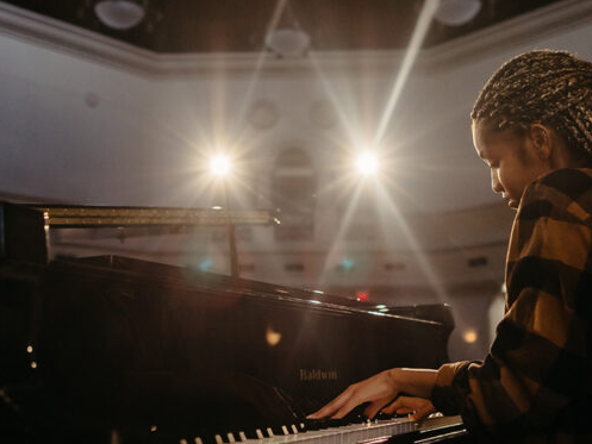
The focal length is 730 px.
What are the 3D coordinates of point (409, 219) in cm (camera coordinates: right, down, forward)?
(219, -4, 1409)

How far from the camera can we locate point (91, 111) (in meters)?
13.6

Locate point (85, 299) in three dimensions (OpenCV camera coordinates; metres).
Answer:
(-0.48, 0.18, 1.67)

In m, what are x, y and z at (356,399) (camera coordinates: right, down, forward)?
(0.14, 0.41, 1.67)

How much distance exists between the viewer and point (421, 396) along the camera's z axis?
1.64m

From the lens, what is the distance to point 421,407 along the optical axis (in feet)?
5.81

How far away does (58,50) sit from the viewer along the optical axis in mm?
13403

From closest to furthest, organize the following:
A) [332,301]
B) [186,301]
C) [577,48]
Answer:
[186,301], [332,301], [577,48]

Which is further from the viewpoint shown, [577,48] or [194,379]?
[577,48]

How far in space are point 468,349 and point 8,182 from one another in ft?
28.6

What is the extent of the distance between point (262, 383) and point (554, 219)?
0.82 metres

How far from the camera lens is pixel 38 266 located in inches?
54.2

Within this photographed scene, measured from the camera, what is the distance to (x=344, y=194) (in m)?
14.3

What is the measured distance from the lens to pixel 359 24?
44.8ft

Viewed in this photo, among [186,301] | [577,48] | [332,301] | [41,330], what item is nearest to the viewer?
[41,330]

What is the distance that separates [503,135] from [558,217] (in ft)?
0.96

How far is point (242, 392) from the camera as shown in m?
1.70

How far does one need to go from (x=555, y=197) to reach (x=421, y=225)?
12783mm

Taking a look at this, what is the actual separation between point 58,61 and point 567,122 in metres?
13.1

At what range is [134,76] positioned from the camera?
1434cm

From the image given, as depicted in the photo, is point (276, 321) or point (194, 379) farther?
point (276, 321)

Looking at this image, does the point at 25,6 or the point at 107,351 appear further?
the point at 25,6

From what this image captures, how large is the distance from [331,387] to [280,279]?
460 inches
